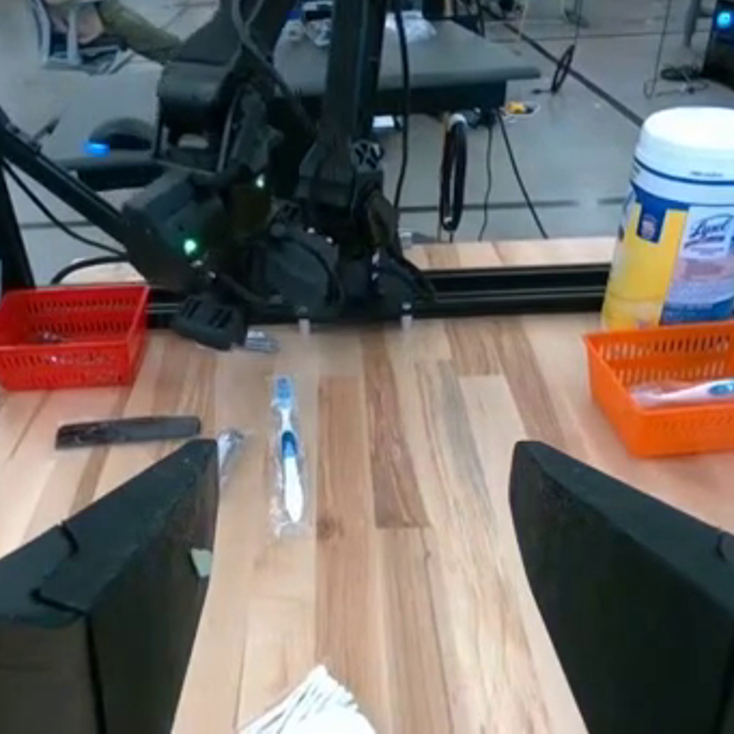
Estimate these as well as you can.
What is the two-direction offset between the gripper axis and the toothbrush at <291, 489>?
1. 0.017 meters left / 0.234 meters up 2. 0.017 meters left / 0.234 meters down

2

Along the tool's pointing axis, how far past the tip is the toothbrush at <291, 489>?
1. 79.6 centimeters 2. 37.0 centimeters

2

